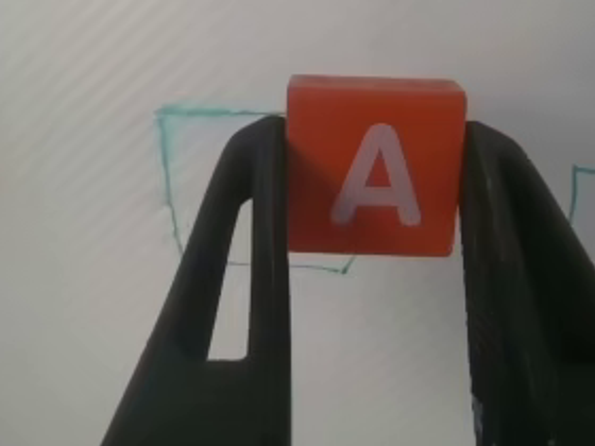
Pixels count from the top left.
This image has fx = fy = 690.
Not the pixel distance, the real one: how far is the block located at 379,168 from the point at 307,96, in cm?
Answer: around 1.7 centimetres
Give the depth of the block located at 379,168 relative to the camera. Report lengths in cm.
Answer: around 11.7 centimetres
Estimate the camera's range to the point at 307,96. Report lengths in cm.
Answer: around 11.4 centimetres
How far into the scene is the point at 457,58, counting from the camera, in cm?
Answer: around 19.0 centimetres
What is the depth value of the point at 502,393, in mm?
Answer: around 86 millimetres
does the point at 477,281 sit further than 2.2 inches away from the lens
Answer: yes
